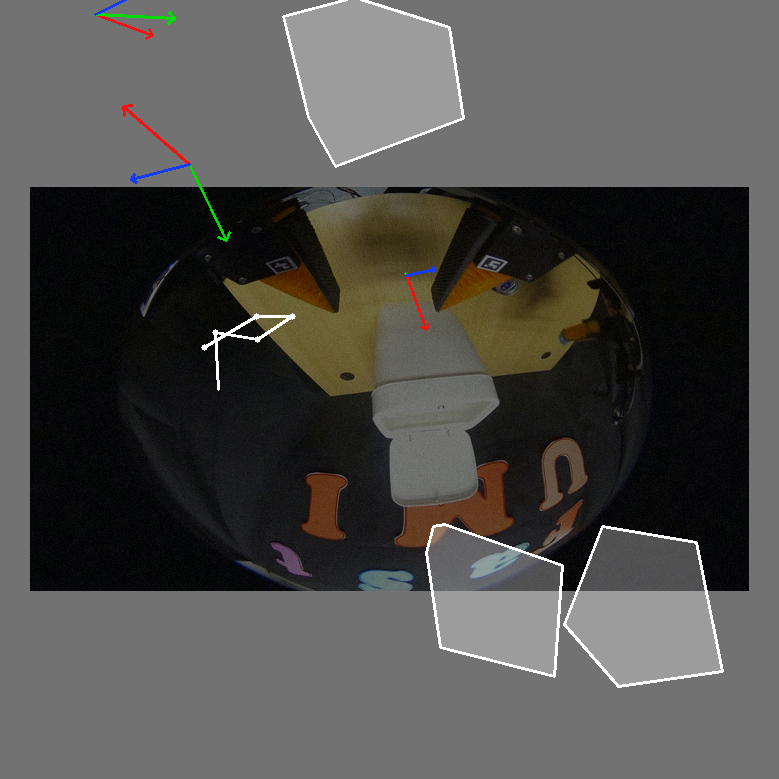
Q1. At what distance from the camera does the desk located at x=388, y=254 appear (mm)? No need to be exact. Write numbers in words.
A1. Two hundred forty-eight millimetres.

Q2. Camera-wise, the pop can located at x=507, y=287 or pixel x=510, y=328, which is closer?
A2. The pop can located at x=507, y=287.

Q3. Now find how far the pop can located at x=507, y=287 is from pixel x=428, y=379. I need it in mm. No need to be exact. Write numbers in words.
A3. Two hundred twenty-eight millimetres.

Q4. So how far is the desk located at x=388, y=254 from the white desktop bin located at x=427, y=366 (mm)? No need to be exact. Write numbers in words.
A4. Two hundred forty-seven millimetres.

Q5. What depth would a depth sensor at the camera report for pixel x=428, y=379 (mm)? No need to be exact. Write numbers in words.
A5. Two hundred forty-three millimetres.

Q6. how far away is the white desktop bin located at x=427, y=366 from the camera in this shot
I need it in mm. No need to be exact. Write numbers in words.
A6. Two hundred fifty-eight millimetres.

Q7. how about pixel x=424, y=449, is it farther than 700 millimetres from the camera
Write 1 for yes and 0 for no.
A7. 0

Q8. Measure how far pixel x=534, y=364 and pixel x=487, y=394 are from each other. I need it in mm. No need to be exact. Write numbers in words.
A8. Six hundred thirty-two millimetres.

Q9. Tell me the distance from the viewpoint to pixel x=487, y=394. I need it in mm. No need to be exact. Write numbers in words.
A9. Two hundred twenty-three millimetres.

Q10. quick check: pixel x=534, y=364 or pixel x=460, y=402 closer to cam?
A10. Pixel x=460, y=402.

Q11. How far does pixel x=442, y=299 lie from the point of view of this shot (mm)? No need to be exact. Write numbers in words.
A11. One hundred eighteen millimetres.

